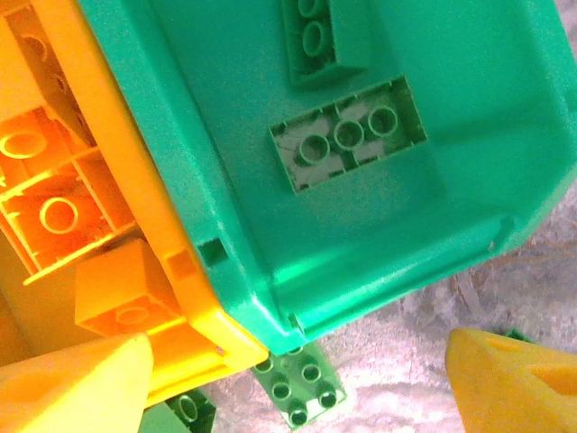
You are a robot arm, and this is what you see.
**Could you check if the surface at (x=309, y=152) is closer to the camera than 7.2 centimetres? Yes or no?**
no

**How far away does the flat green lego located at (x=299, y=383) sit from the point where this was shot? [centimetres] No need to be exact.**
17 centimetres

**How far is the surface at (x=205, y=175) away from the surface at (x=114, y=262)? [centimetres] No need to be exact.**
8 centimetres

**What's the camera depth reading for the surface at (x=205, y=175)? [centimetres] No need to be exact.**
10 centimetres

